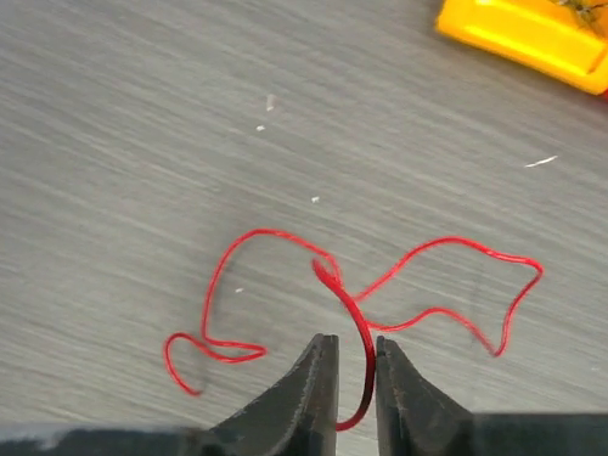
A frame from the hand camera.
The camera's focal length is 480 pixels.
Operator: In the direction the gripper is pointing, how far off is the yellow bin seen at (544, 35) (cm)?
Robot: 22.5
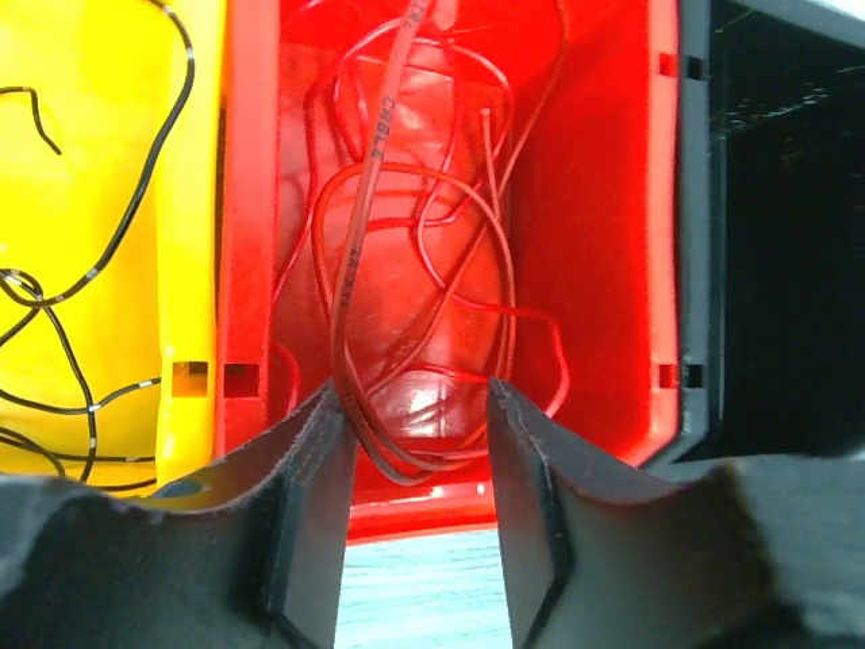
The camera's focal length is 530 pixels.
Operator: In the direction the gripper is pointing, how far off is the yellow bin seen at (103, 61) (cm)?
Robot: 8.6
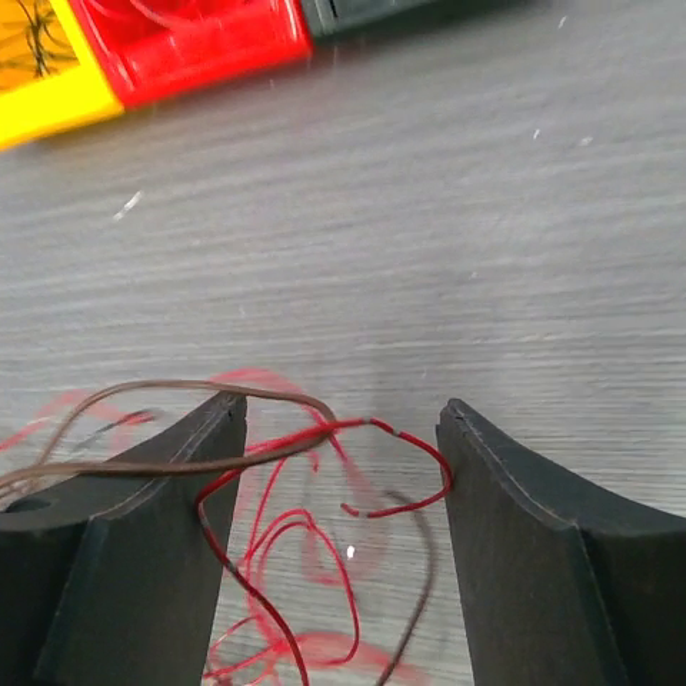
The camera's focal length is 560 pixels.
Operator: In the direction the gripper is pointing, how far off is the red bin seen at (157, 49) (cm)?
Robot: 22.5
